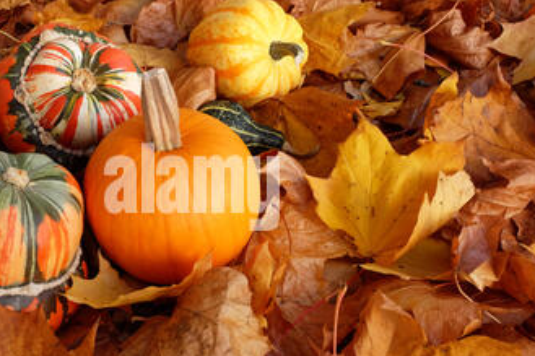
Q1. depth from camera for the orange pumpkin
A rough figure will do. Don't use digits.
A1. Seventy-five centimetres.

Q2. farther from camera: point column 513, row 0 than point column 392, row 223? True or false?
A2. True.

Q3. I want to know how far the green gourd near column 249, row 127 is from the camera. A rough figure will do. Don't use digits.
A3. Eighty-eight centimetres.

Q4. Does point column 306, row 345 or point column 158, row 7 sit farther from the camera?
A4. Point column 158, row 7.

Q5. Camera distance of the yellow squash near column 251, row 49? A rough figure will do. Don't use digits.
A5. Ninety-one centimetres.

